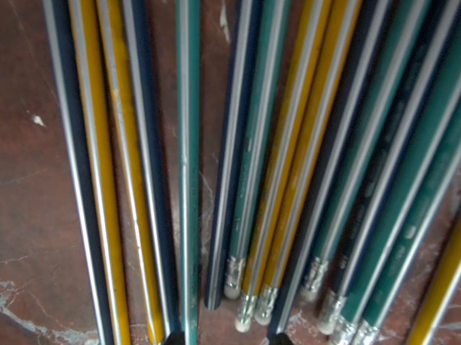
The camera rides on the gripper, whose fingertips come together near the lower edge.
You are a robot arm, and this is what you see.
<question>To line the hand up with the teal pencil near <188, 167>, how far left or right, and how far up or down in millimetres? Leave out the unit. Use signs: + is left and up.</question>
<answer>[+14, +57]</answer>
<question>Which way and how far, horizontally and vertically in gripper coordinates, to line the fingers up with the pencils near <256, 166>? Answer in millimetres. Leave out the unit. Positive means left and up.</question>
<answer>[-9, +59]</answer>
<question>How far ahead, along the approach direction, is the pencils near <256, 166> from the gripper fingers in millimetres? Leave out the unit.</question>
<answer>18</answer>
